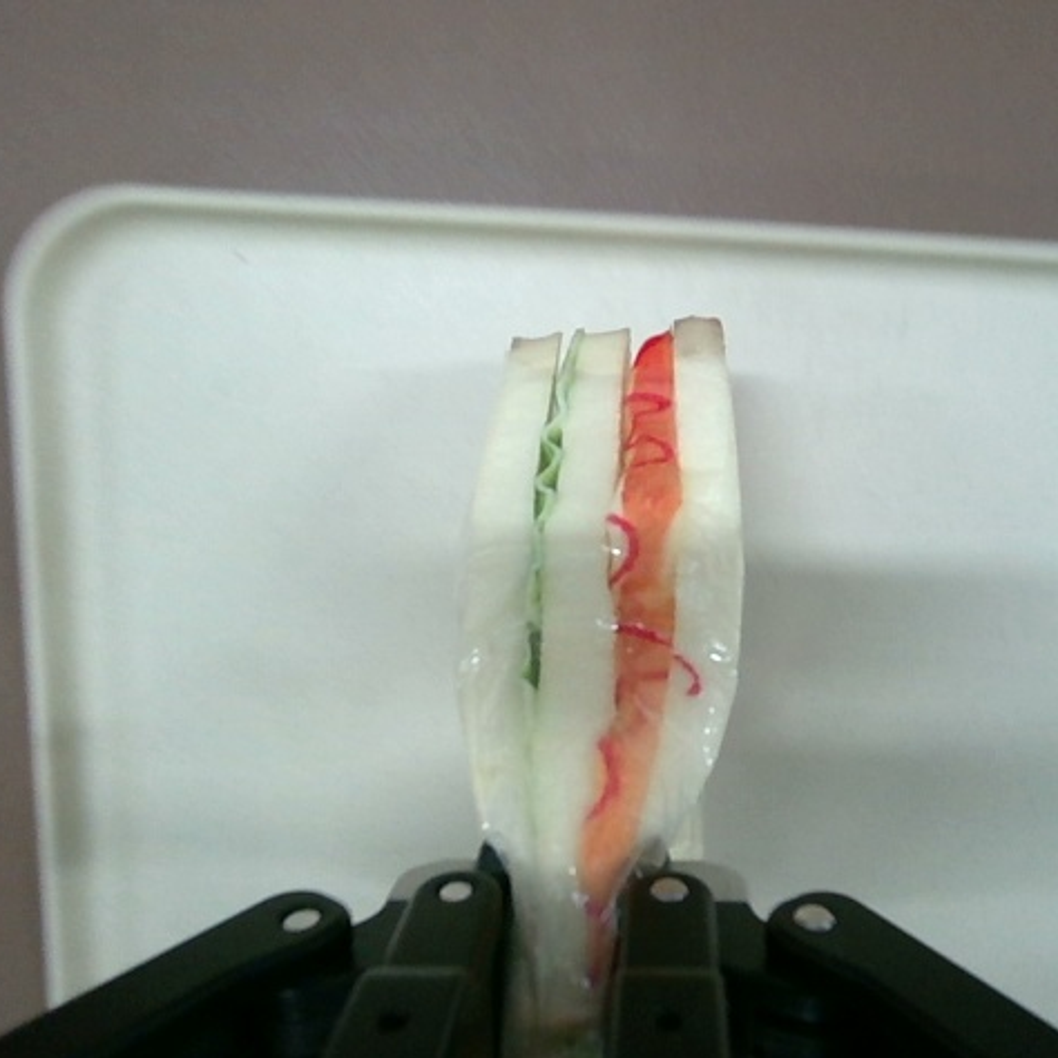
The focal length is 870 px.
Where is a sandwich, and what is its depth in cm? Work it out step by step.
Pixel: (603, 670)
Opposite edges: (457, 685), (734, 701)
Apparent size = sqrt((734 - 457)**2 + (701 - 685)**2) = 277 px
Real size ~ 4.5 cm
Distance = focal length * real size / apparent size = 870 * 4.5 / 277 = 14.1 cm
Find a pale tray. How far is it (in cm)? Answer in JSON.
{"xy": [1052, 559], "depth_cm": 24.5}
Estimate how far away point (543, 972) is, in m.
0.116
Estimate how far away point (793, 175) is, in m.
0.228
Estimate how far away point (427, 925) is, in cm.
11.0
